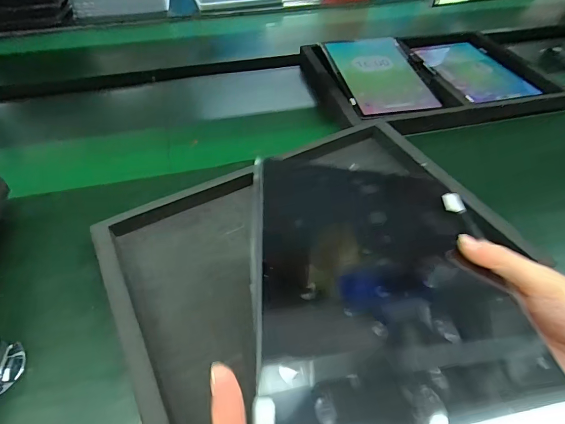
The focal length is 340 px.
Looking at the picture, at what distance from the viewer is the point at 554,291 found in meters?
0.21

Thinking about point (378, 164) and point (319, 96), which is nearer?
point (378, 164)

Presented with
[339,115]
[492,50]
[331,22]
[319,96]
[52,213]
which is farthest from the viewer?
[331,22]

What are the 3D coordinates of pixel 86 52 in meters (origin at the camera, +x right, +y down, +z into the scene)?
(-0.617, -0.500, 1.080)

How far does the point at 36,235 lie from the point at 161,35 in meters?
0.88

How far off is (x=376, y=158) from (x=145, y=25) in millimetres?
938

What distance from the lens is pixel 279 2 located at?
3.583 ft

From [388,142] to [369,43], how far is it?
36.9 cm

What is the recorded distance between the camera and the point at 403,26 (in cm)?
153.0

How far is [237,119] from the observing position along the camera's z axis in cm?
79.6

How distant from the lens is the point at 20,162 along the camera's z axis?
99.2cm

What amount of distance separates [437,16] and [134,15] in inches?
56.31

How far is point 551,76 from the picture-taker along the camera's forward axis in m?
0.88

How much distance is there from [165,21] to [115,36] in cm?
16.4

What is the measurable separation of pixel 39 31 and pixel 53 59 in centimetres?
7.8

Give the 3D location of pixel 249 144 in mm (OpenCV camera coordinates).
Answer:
(-78, -158, 805)

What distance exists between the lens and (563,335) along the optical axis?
0.711 feet

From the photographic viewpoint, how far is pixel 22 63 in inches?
40.22

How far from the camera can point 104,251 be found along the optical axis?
0.37 m

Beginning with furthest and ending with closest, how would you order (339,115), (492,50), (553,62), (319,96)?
(553,62)
(492,50)
(319,96)
(339,115)

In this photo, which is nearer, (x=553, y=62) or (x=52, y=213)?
(x=52, y=213)

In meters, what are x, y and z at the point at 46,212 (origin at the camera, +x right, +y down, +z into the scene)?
(-0.322, 0.001, 0.469)

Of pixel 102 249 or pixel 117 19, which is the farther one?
pixel 117 19
